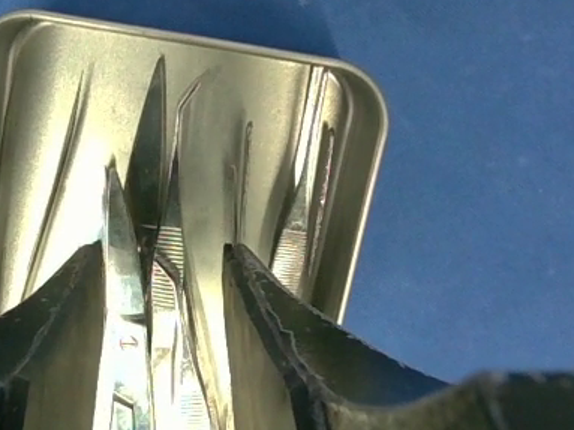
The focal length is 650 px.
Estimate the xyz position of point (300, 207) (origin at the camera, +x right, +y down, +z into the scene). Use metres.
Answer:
(0.003, -0.002, 0.164)

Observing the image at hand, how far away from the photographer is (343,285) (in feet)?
0.547

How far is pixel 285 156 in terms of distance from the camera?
0.159 m

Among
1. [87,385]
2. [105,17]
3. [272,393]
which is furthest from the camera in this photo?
[105,17]

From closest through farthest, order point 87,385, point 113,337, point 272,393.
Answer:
point 272,393 → point 87,385 → point 113,337

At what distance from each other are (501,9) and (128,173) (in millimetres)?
95

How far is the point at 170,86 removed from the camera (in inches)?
5.93

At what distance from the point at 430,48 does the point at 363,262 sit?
0.055 m

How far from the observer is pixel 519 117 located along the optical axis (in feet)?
0.542

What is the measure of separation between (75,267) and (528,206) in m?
0.112

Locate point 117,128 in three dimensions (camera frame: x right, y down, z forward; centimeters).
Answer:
(-4.1, -2.1, 15.2)

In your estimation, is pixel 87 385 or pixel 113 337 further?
pixel 113 337

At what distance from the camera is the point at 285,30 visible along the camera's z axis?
0.498 feet

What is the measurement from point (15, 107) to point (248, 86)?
56 mm

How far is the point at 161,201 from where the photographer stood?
0.158 meters

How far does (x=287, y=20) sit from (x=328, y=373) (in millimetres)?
96

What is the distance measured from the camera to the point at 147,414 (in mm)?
174

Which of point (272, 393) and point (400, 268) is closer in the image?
point (272, 393)

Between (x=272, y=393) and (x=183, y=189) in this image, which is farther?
(x=183, y=189)

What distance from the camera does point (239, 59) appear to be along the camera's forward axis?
0.151m

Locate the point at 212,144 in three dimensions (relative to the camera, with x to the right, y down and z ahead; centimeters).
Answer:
(-1.8, -1.7, 15.6)

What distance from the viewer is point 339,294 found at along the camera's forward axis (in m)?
0.168

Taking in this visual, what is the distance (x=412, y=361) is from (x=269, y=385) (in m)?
0.104
